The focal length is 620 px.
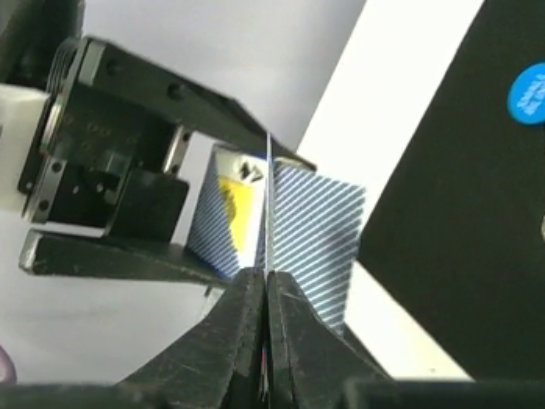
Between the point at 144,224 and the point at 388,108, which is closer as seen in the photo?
the point at 144,224

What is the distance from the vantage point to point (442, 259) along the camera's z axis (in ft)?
1.776

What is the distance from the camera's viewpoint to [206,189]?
0.338m

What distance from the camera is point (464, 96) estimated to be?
55.4cm

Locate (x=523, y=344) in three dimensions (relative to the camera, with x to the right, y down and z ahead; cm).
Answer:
(19.0, 10.6, 46.1)

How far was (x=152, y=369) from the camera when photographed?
0.279 feet

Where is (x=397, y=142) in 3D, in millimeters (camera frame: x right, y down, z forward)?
(125, -62, 616)

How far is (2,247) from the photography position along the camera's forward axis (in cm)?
71.7

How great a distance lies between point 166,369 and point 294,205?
18.9 centimetres

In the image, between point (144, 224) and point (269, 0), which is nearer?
point (144, 224)

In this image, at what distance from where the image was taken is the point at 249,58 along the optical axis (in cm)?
73.3

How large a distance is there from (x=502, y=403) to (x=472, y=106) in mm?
547

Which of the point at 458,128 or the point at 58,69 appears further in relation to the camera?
the point at 458,128

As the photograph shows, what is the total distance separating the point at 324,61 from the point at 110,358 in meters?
0.493

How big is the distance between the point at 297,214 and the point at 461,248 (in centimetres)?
29.9

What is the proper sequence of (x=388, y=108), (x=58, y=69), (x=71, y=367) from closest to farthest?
(x=58, y=69), (x=388, y=108), (x=71, y=367)

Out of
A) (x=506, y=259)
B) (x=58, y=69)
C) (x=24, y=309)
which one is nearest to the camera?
(x=58, y=69)

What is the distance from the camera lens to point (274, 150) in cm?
31.6

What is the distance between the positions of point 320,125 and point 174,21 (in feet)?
0.671

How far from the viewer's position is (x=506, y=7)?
0.535m

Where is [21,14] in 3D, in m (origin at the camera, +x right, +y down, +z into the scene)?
(-0.139, -0.105, 0.339)

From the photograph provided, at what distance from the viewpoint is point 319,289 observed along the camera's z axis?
26.1 cm

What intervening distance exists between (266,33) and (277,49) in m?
0.024
